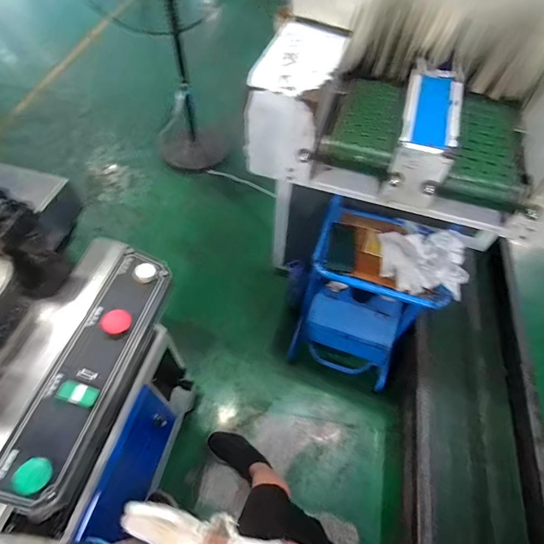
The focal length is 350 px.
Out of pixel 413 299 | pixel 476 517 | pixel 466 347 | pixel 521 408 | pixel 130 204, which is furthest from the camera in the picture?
pixel 130 204

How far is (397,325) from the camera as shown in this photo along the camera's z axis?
1.276 m

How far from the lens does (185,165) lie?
200.1 centimetres

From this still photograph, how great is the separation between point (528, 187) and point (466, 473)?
0.905 m

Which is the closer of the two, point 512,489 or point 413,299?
point 413,299

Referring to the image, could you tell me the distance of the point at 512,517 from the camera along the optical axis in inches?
40.81

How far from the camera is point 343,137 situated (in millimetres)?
733

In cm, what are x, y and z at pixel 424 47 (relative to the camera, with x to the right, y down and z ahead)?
(33.0, -48.6, 76.9)

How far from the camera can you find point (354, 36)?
0.781 metres

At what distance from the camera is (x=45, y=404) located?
52.1 centimetres

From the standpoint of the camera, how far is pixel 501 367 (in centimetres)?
125.7

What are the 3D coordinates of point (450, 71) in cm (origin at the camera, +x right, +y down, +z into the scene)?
(39.7, -44.8, 79.1)

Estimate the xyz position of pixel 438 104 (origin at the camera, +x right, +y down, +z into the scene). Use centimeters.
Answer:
(34.6, -34.8, 73.6)

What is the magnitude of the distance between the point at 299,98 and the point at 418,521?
1111 mm

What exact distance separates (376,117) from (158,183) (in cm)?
144.5

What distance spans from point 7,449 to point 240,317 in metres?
1.072

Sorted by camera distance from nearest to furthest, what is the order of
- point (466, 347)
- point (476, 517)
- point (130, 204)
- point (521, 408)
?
point (476, 517) < point (521, 408) < point (466, 347) < point (130, 204)

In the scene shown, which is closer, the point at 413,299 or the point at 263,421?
the point at 413,299

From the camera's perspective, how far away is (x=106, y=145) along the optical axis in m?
1.981

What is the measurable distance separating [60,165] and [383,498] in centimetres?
222.9

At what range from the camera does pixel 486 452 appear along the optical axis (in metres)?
1.124

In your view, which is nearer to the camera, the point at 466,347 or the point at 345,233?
the point at 345,233

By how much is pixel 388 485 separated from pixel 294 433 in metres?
0.371
